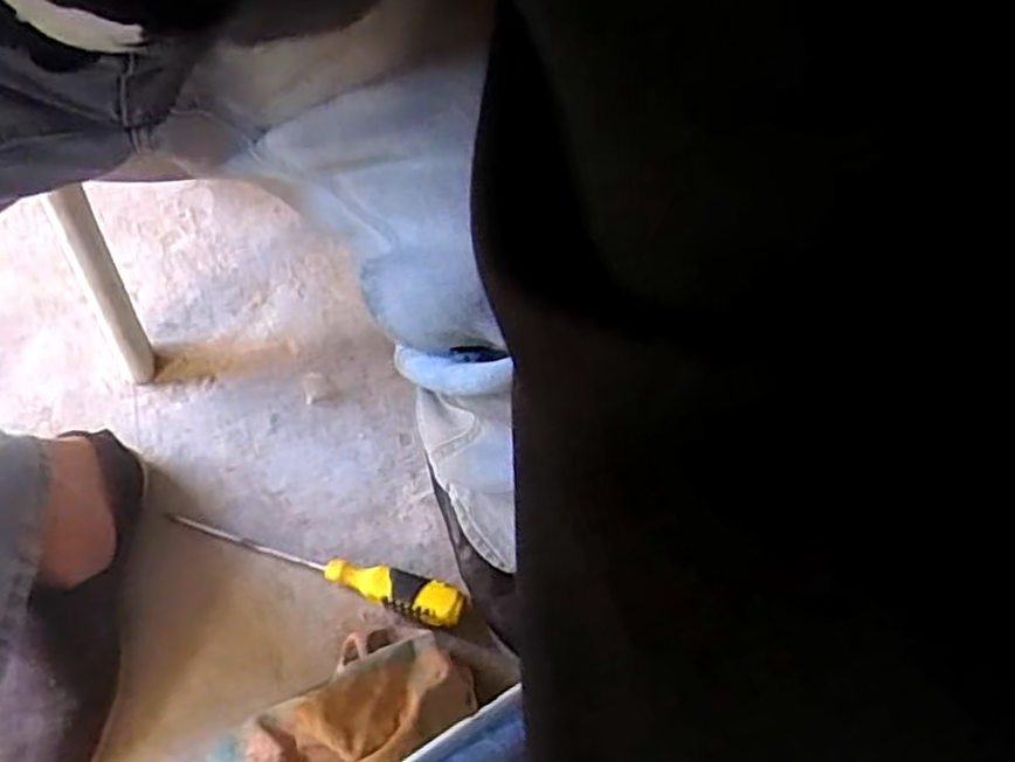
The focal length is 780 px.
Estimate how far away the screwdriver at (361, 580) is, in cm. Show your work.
Edge pixels: (167, 515), (463, 612)
Actual size parallel to the image plane ~ 23.9 cm
Size in the image = sqrt((463 - 167)**2 + (612 - 515)**2) = 311 px
Distance = focal length * actual size / size in the image = 780 * 23.9 / 311 = 59.9 cm
